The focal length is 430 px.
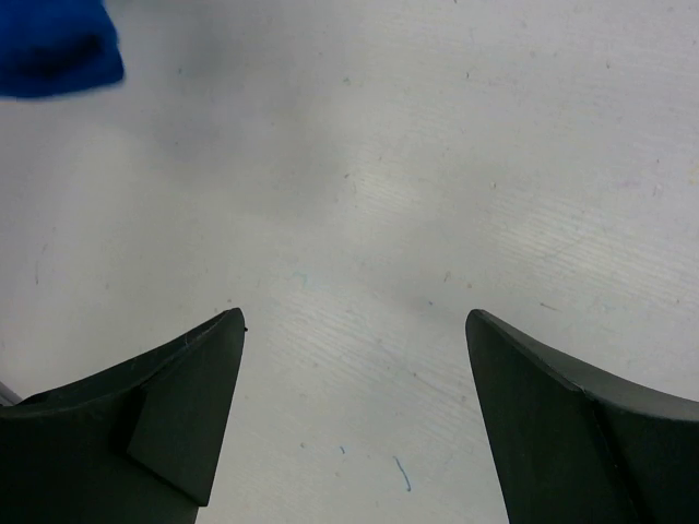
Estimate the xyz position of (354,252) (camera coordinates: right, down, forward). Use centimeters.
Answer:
(-0.3, -1.1, 30.2)

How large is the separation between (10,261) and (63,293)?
0.09 meters

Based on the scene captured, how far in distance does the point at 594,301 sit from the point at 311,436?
0.21m

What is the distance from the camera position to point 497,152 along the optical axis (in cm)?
27.0

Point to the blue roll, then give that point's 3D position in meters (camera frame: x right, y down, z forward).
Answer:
[55, 44], at (-0.159, -0.118, 0.223)

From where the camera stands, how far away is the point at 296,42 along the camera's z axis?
32.5 centimetres

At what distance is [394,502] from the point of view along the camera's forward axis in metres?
0.28

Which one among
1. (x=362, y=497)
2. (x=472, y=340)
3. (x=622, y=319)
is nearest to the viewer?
(x=472, y=340)

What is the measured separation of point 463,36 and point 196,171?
0.23m

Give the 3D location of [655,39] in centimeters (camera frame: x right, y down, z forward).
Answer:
(16.9, -13.1, 24.2)

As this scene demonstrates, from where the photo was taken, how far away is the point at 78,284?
399mm

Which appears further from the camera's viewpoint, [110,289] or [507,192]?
[110,289]

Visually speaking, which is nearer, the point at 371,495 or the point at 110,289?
the point at 371,495

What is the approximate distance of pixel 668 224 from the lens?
0.24m

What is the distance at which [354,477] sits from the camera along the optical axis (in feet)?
0.97

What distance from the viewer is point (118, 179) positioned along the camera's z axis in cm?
38.5

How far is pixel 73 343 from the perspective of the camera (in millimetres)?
399

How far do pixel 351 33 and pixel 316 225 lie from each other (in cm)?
14.1
